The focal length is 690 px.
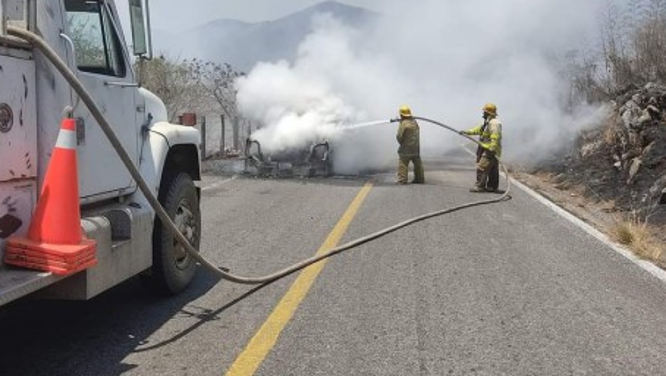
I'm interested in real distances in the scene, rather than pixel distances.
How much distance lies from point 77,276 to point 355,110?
59.1ft

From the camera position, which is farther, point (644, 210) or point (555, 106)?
point (555, 106)

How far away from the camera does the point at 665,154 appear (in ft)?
42.5

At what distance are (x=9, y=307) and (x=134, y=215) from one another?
4.54ft

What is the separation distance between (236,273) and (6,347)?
95.4 inches

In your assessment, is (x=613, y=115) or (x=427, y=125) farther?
(x=427, y=125)

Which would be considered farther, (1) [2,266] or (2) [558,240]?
(2) [558,240]

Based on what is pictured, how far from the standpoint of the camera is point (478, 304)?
18.6 ft

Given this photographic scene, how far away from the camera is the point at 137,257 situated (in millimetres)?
5062

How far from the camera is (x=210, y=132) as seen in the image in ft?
87.4

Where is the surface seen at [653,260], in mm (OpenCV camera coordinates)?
(3395, 769, 7578)

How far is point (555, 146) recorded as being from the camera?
69.8 ft

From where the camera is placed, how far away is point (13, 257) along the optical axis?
3.95 metres

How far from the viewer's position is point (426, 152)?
24.9 m

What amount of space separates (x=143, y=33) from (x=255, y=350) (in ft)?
8.77

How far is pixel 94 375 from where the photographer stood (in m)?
4.10

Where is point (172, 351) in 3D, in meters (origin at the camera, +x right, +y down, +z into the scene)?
(-1.07, 1.09, 4.52)

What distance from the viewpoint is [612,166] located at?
15.0 metres

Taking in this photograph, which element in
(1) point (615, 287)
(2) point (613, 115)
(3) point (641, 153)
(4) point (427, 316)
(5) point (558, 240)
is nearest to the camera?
(4) point (427, 316)

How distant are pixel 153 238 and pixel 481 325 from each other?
8.77 feet

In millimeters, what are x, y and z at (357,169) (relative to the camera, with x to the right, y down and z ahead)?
(623, -489, 18268)

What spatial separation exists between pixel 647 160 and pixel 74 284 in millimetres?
11604

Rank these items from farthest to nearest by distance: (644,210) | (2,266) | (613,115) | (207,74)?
(207,74)
(613,115)
(644,210)
(2,266)
